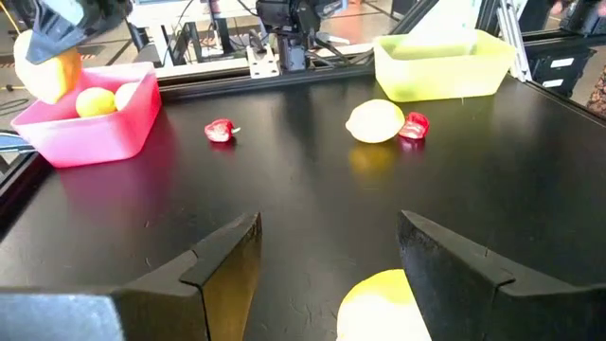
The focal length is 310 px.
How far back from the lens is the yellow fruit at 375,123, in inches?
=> 14.5in
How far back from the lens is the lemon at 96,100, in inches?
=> 17.6in
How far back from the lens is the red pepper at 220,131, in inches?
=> 16.0in
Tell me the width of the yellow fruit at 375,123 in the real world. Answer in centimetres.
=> 5.7cm
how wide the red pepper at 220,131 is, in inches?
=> 1.5in
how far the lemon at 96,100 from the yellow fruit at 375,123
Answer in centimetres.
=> 40.4cm
